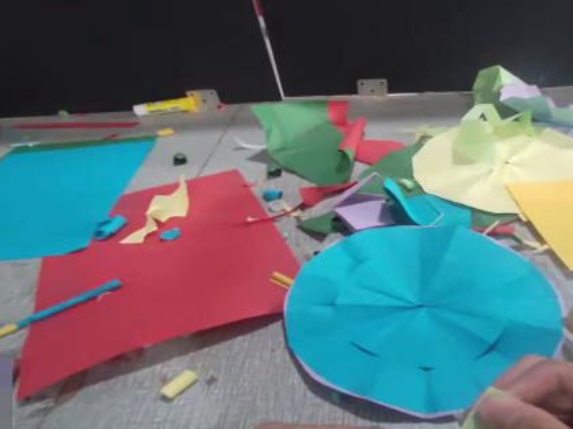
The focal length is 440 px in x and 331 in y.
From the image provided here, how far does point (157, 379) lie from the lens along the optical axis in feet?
1.04

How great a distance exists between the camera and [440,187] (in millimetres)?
446

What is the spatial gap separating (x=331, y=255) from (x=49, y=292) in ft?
0.80

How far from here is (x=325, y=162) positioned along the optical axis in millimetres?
549

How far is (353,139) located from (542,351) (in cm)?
37.5

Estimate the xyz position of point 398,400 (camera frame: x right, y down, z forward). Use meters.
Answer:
(0.068, 0.150, 0.255)

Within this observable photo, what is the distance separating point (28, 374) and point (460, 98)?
0.68 metres

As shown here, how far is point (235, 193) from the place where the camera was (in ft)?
1.70

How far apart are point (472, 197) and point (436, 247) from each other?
0.11 meters

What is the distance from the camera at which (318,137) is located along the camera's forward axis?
58.9 centimetres

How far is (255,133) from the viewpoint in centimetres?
65.8

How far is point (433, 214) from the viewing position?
1.331 feet

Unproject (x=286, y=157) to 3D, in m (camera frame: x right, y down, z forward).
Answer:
(0.005, -0.093, 0.556)

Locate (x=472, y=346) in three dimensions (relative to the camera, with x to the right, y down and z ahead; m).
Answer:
(0.125, 0.119, 0.276)

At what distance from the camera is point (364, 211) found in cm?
42.3

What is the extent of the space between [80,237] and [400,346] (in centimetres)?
35.5

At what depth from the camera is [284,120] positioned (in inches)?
22.97
